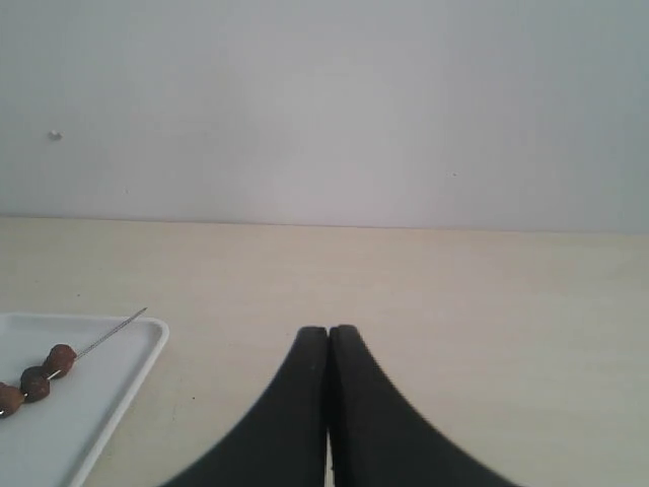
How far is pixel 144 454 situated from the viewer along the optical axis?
1.174ft

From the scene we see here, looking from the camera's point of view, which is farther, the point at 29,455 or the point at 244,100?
the point at 244,100

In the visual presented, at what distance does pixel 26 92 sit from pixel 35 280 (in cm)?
26.5

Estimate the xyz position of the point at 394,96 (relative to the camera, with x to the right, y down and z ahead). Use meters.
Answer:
(0.091, -0.160, 0.630)

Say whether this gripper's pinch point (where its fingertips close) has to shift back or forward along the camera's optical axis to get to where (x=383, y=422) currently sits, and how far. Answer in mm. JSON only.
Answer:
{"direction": "back", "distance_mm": 44}

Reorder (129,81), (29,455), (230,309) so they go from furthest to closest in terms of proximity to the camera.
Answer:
1. (129,81)
2. (230,309)
3. (29,455)

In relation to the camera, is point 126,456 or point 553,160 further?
point 553,160

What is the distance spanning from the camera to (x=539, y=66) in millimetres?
599

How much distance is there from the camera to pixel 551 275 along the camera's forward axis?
1.954 feet

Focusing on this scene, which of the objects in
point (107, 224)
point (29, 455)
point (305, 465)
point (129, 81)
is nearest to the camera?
point (305, 465)

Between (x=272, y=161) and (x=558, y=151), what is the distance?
0.372 meters

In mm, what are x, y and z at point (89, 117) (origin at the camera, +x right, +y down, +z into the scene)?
(-315, -144, 681)

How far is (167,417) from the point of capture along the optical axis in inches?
15.30

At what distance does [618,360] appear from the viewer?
0.455 meters

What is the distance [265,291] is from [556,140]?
0.410 m

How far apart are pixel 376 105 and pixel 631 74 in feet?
0.981

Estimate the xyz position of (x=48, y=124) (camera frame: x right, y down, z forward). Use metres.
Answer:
(-0.377, -0.136, 0.692)

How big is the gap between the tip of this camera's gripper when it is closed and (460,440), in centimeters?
29.5

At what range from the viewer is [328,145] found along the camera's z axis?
26.27 inches

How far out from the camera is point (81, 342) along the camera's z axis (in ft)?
1.549

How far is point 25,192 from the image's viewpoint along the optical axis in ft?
2.450

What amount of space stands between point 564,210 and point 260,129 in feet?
1.390

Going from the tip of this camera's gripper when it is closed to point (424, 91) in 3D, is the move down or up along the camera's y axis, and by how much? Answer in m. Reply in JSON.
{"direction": "up", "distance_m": 0.198}

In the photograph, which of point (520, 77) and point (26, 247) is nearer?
point (520, 77)

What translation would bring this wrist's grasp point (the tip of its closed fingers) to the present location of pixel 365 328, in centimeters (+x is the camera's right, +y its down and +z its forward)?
(4.1, 7.0, 37.6)

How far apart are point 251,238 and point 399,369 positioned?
31.3cm

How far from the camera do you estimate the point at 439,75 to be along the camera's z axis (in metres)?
0.614
